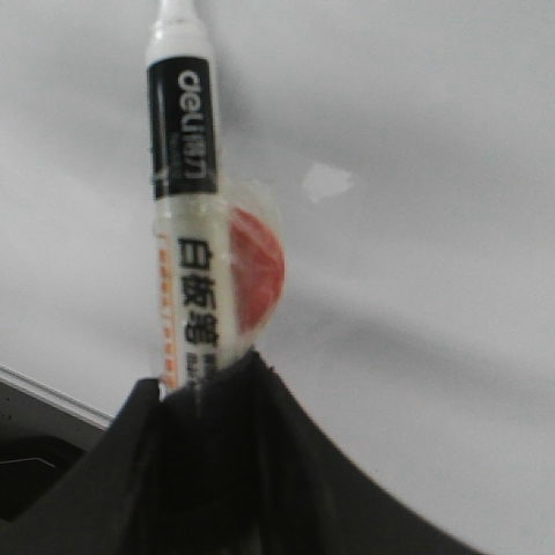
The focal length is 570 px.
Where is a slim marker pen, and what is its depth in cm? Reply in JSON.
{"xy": [192, 219], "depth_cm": 11.6}
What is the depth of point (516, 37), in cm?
12.4
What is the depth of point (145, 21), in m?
0.161
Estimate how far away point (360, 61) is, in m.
0.142
